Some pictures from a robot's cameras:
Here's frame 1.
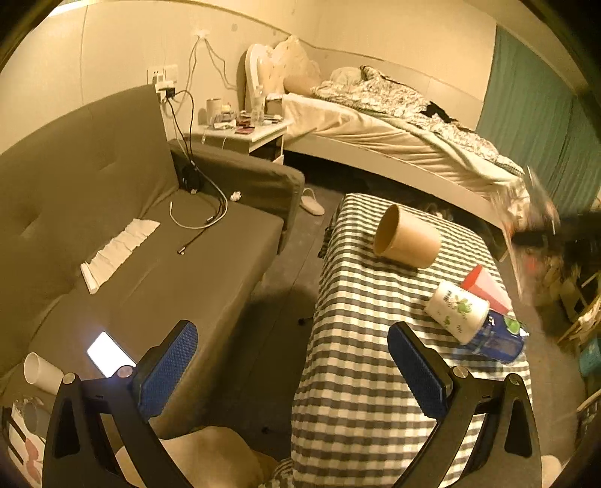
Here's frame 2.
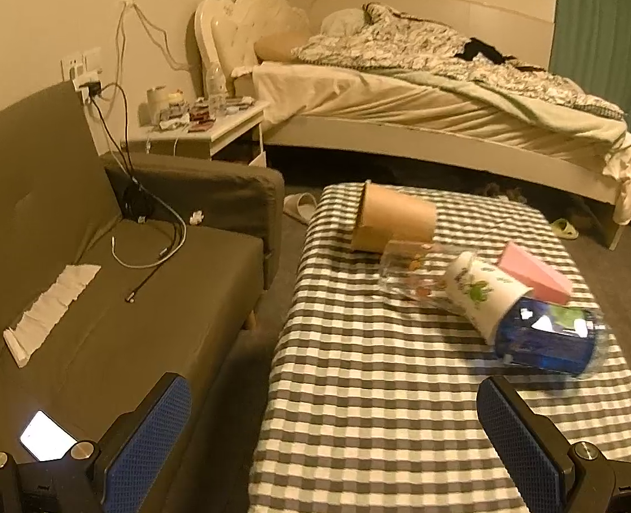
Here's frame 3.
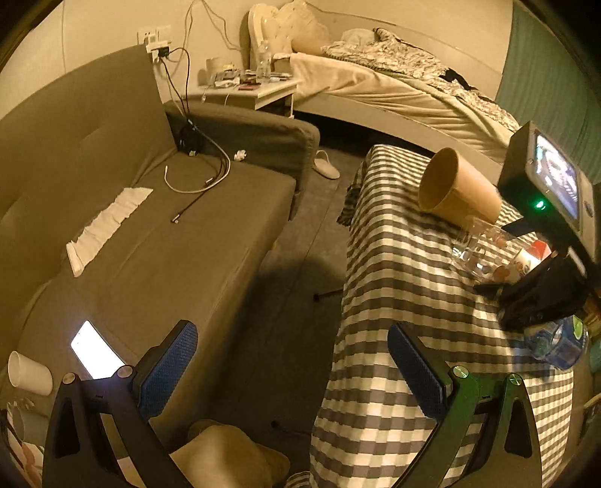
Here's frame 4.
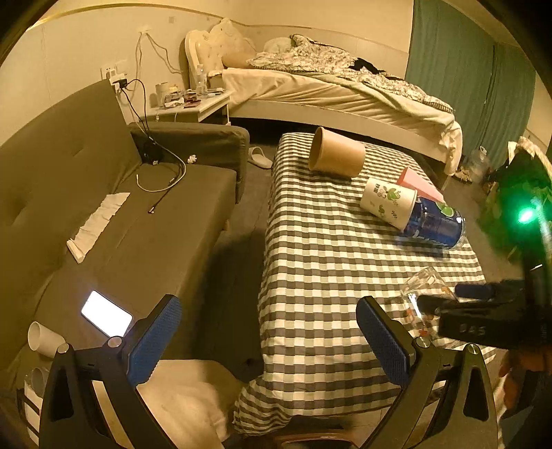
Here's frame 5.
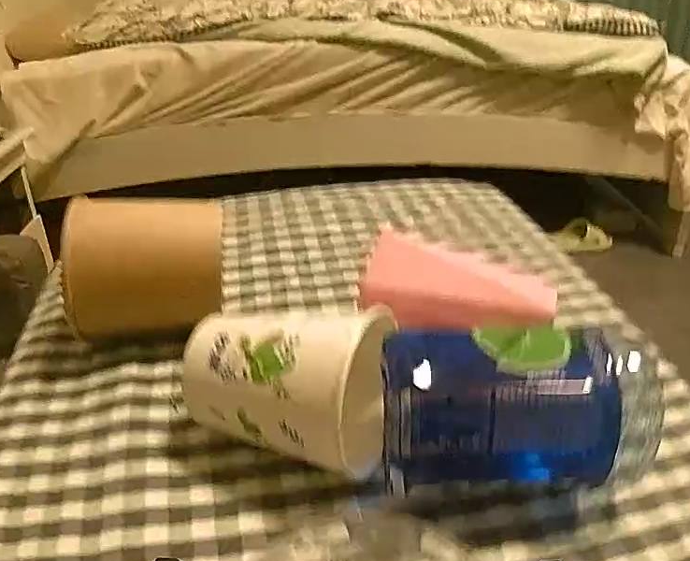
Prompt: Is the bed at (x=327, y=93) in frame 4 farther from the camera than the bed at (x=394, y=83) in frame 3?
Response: Yes

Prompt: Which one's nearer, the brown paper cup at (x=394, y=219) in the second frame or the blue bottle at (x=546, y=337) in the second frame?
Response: blue bottle

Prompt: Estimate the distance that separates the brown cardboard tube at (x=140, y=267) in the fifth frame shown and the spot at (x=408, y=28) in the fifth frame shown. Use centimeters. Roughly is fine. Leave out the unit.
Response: 121

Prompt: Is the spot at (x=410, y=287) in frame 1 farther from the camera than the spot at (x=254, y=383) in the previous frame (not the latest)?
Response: Yes

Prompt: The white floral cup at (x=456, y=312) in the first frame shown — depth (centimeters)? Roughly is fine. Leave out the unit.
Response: 24

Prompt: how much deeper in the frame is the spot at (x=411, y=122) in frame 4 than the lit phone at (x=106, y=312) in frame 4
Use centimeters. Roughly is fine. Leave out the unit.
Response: 70

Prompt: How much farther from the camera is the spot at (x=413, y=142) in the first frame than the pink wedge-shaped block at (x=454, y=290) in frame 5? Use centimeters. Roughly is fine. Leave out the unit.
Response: 81

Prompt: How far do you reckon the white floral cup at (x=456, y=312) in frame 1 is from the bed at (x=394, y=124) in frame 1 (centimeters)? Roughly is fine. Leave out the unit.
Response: 128

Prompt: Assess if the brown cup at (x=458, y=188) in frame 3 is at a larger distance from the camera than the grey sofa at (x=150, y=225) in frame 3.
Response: No

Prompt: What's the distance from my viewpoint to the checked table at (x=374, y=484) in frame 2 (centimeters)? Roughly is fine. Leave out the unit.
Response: 21

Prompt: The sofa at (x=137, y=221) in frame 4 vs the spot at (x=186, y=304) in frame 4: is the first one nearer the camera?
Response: No

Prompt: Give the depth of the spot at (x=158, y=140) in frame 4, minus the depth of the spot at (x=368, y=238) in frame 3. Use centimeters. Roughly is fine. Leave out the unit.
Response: 51

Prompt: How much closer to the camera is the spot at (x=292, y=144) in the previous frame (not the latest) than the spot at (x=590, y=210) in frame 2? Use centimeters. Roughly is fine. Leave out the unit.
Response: 105

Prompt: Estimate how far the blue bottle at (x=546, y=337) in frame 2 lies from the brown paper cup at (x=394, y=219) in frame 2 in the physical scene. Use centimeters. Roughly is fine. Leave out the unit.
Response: 20

